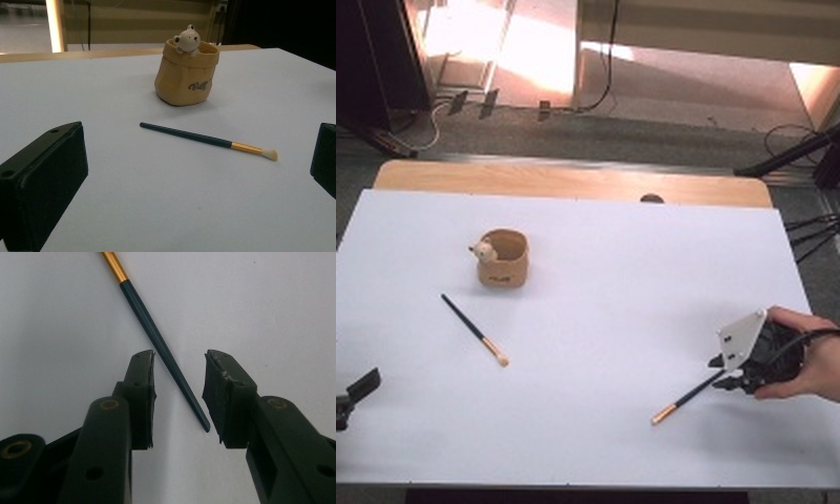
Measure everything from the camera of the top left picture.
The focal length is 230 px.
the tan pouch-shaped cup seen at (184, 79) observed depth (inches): 11.8
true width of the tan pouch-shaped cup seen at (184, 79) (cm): 7.4
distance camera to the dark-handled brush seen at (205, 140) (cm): 26.5
